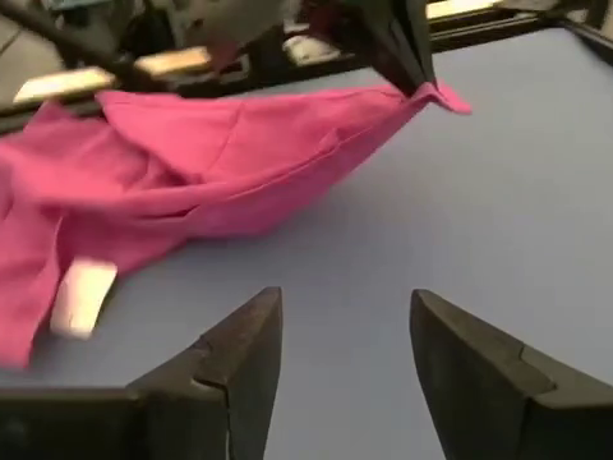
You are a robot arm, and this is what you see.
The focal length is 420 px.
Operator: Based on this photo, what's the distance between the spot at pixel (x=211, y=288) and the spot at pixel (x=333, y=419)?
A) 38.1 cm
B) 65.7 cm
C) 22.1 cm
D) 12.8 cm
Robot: D) 12.8 cm
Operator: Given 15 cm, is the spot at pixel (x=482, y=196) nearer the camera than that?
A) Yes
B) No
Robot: B) No
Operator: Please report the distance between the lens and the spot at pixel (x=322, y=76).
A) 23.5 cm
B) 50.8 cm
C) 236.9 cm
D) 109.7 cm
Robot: B) 50.8 cm
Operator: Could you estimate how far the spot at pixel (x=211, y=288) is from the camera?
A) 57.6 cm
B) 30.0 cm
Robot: B) 30.0 cm
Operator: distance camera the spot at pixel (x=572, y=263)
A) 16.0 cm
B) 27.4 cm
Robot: B) 27.4 cm
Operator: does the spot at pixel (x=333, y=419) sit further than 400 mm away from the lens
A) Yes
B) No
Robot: B) No
